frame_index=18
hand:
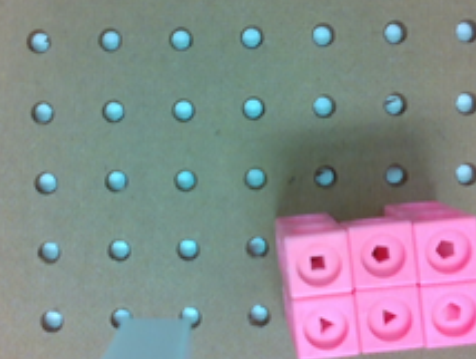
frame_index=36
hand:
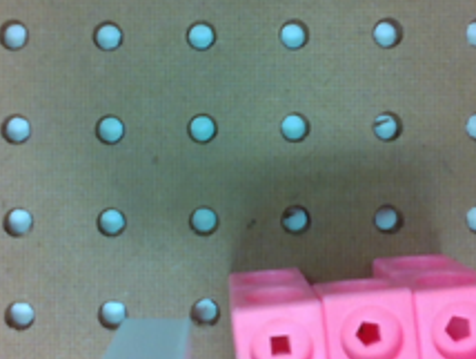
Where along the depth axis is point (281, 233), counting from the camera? 18.7 cm
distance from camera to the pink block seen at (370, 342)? 15.5 cm
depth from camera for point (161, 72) 18.4 cm
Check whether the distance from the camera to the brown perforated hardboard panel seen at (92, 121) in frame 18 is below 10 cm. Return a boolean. false
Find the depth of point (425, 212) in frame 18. 22.7 cm
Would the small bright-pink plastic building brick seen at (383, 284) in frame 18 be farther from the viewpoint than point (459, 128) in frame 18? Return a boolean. false
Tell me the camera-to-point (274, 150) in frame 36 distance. 18.6 cm
